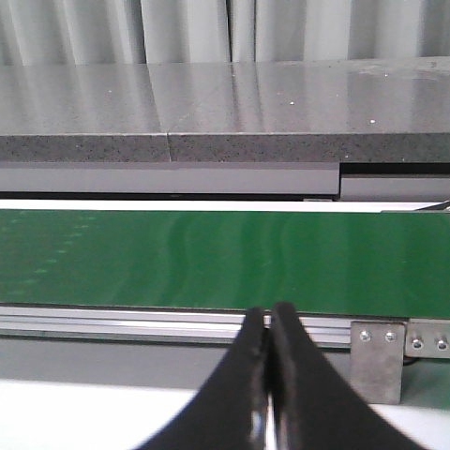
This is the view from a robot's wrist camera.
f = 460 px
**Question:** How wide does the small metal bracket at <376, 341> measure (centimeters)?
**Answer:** 3 centimeters

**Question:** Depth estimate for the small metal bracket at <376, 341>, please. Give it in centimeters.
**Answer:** 29 centimeters

